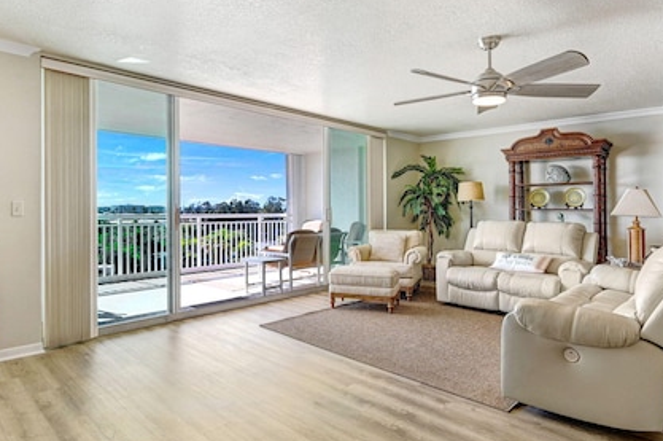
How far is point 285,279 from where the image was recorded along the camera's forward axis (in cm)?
674

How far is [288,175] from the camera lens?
9124 mm

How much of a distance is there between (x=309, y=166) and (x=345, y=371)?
660 cm

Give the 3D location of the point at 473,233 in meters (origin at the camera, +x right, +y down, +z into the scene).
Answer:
(1.91, 0.17, 5.84)

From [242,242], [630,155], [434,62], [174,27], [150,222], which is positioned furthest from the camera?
[242,242]

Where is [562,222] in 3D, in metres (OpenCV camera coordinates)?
(3.00, 0.02, 5.65)

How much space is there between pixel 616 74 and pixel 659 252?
1.83 metres

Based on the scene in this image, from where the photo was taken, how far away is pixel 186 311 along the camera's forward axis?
444 centimetres

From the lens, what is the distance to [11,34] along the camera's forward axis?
290cm

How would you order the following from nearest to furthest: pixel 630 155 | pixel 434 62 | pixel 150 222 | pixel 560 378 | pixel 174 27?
pixel 560 378 → pixel 174 27 → pixel 434 62 → pixel 150 222 → pixel 630 155

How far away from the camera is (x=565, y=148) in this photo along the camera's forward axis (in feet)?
17.9

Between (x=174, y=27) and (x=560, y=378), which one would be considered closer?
(x=560, y=378)

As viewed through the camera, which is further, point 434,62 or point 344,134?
point 344,134

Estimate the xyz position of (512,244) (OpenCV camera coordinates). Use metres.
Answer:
(2.24, 0.30, 5.36)

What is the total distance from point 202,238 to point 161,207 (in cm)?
339

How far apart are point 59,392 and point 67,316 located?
3.43 feet

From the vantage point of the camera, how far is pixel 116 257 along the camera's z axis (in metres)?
4.75

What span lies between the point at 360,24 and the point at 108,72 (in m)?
2.32

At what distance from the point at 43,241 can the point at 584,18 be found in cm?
424

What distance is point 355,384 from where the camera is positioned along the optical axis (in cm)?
280

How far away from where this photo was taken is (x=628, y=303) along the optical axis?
9.79ft

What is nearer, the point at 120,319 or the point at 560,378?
the point at 560,378

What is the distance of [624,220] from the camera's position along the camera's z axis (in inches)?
215
